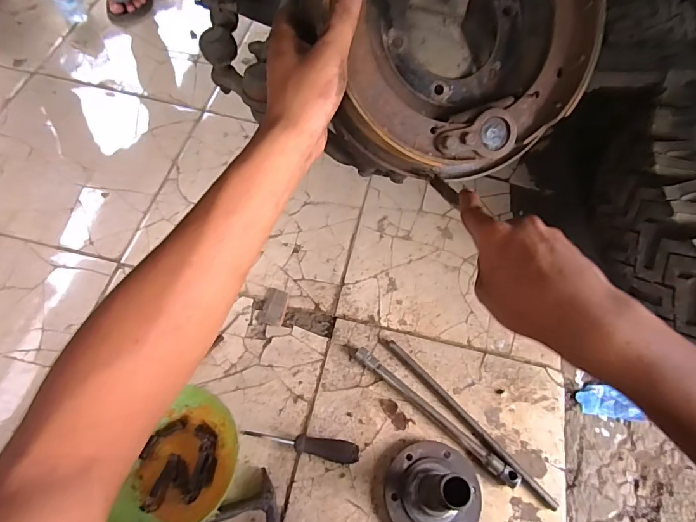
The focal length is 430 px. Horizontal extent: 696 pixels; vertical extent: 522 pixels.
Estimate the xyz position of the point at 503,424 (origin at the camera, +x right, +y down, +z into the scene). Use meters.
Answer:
(0.246, 0.259, 0.684)

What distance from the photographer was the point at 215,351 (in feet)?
2.342

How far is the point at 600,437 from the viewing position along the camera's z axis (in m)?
0.688

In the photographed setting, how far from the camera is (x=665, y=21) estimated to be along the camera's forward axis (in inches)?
38.74

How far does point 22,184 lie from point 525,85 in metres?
0.881

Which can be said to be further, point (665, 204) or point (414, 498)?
point (665, 204)

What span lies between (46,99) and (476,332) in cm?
99.4

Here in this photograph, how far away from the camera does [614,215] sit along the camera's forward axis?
771 millimetres

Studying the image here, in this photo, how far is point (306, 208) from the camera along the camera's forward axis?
86.0cm

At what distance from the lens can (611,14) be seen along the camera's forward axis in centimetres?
102.6

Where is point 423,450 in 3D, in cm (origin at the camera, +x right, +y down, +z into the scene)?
(11.1, 28.1, 64.1)

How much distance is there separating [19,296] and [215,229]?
0.632m

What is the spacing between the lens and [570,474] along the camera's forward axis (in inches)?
25.74

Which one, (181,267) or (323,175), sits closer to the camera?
(181,267)

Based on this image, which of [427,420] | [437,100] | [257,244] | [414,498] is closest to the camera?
[257,244]

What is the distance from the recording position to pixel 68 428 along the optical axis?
0.233m

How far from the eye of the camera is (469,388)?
27.68 inches

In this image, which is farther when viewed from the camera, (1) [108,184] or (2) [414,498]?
(1) [108,184]

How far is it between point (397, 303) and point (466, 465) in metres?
0.279

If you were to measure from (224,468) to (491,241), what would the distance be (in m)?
0.520

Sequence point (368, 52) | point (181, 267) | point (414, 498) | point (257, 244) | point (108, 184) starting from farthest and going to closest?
point (108, 184) → point (414, 498) → point (368, 52) → point (257, 244) → point (181, 267)

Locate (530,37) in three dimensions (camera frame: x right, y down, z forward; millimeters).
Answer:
(175, -214, 414)

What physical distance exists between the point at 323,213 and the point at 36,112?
63.0cm
